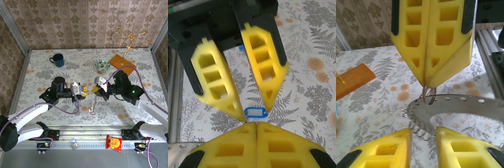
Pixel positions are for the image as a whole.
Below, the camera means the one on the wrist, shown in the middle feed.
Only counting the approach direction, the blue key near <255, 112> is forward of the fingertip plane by 8 in.
